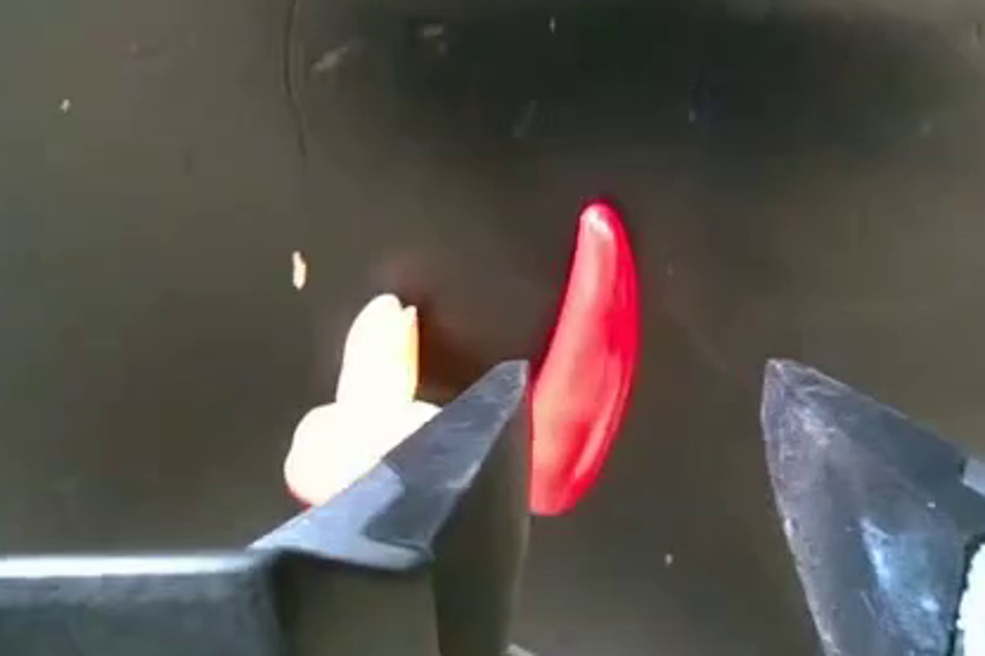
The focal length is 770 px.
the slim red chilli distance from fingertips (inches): 1.0
